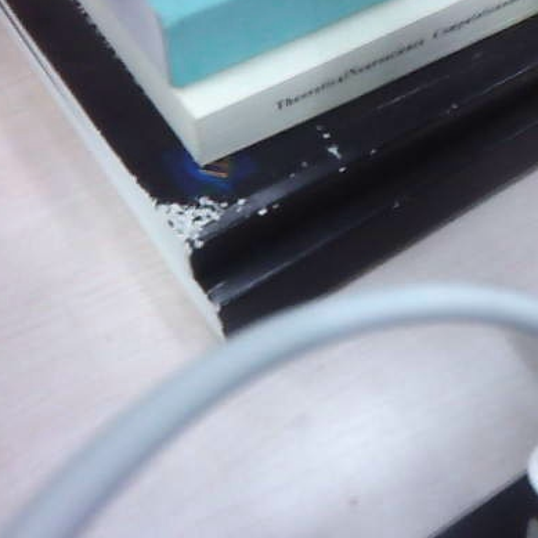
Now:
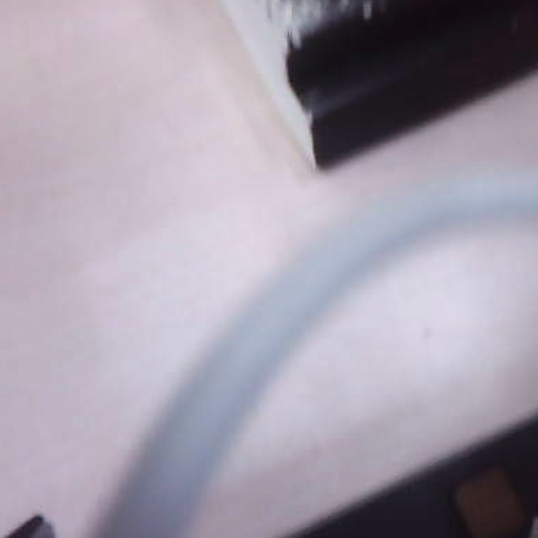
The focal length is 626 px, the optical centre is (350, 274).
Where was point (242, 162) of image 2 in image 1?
[153, 349]
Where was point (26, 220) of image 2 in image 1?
out of view
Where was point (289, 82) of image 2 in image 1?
[195, 277]
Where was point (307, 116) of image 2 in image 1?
[215, 305]
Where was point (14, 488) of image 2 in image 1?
out of view
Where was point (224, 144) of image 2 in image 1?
[134, 333]
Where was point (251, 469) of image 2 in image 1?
out of view
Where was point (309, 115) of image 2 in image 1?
[216, 303]
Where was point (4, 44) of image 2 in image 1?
out of view
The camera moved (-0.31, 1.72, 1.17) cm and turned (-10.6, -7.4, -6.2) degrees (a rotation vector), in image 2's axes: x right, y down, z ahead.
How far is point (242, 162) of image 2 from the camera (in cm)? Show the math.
In image 1: (153, 349)
Lens distortion: small
Corrected for the turn = (153, 349) rotated by (10.6, 7.4, 6.2) degrees = (239, 216)
Shift in y = 216 - 162 = 54 px
Pixels from centre = 216 - 274 = -58 px
Depth = (focal length · move down - pixels from centre · move ahead) / shift = (626 · 1.72 - (-58) · 1.17) / 54 = (1076.72 - (-67.86)) / 54 = 1144.58 / 54 = 21.2 cm
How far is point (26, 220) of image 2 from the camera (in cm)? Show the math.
In image 1: out of view, so can't triangulate
Depth ≈ 20.4 cm
